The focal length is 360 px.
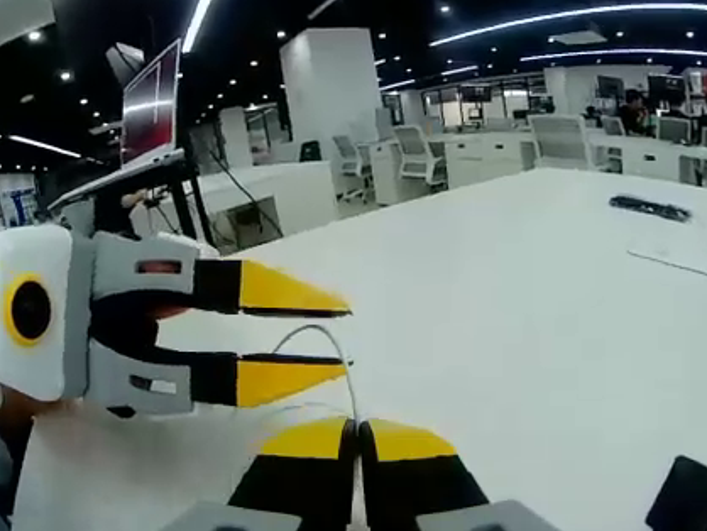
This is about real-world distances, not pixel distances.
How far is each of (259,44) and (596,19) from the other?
4.98m

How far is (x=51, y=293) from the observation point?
0.367 ft

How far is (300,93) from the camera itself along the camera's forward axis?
443.5 centimetres

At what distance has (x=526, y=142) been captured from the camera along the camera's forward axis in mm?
2251

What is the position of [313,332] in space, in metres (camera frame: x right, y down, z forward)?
(-0.032, 0.053, 0.282)

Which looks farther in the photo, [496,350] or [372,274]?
[372,274]

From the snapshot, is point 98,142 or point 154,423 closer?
point 154,423

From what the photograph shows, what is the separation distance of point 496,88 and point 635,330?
20.191ft

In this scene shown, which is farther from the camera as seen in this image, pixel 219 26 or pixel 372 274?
pixel 219 26

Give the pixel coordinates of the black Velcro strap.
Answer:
(668, 518)

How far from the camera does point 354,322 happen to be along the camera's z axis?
0.29 meters

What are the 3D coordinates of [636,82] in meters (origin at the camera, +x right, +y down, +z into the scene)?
(4.260, -2.787, 3.580)

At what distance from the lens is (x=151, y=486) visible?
143 mm

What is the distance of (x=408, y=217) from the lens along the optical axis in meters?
0.57

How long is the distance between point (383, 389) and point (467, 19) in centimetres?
575.0

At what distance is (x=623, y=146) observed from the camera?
1669 millimetres

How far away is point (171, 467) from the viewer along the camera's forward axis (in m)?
0.16

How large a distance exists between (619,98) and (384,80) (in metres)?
3.80
